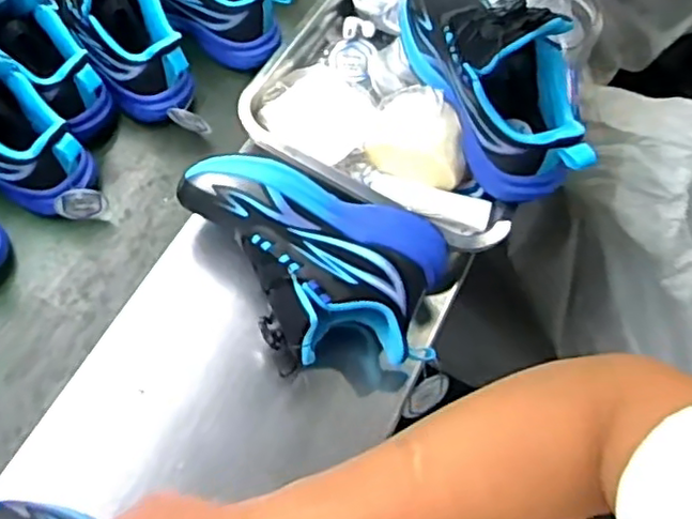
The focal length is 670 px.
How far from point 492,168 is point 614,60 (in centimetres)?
62.5

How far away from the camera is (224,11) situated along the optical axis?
65.5 cm

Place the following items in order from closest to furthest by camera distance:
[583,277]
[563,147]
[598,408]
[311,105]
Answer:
[598,408], [563,147], [311,105], [583,277]

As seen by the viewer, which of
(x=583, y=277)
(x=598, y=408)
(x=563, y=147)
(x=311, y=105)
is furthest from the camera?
(x=583, y=277)

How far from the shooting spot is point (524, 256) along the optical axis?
1.04m

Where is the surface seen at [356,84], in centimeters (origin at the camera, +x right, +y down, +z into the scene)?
(1.0, -17.5, 65.9)

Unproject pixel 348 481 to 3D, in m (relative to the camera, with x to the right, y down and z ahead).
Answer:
(-0.002, 0.105, 0.351)

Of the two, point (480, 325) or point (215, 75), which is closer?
point (215, 75)

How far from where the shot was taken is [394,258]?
558 mm

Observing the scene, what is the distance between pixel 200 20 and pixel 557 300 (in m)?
0.65

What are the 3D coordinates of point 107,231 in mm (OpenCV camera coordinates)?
(-234, -26, 630)

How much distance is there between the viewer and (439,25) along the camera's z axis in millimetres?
596

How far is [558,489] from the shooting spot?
1.142ft

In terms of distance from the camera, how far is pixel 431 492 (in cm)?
35.1

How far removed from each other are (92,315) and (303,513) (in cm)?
31.2

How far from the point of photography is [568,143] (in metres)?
0.53

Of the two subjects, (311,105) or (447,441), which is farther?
(311,105)

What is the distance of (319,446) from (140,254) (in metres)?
0.23

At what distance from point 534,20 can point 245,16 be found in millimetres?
295

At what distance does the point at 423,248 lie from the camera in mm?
564

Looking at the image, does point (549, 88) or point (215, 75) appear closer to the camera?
point (549, 88)

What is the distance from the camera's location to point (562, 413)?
351mm

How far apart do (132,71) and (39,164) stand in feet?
0.44
